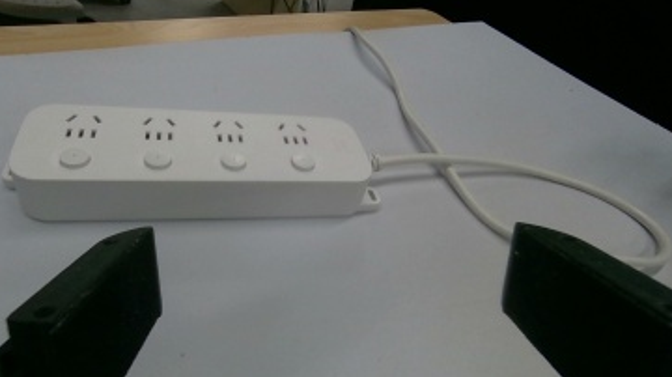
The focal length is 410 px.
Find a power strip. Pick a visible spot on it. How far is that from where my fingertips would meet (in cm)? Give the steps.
Where the fingertips would meet: pixel (324, 247), depth ~ 11.4 cm
Power strip: pixel (195, 174), depth ~ 22.2 cm
Ahead = object depth - fingertip depth = 22.2 - 11.4 = 10.8 cm
Right of the fingertips ~ -6.1 cm
Down from the fingertips ~ -3.3 cm
Distance = sqrt(ahead**2 + right**2 + down**2) = sqrt(10.8**2 + (-6.1)**2 + (-3.3)**2) = 12.8 cm
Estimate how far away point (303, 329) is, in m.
0.206
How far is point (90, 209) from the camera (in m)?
0.217
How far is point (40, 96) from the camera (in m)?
0.291
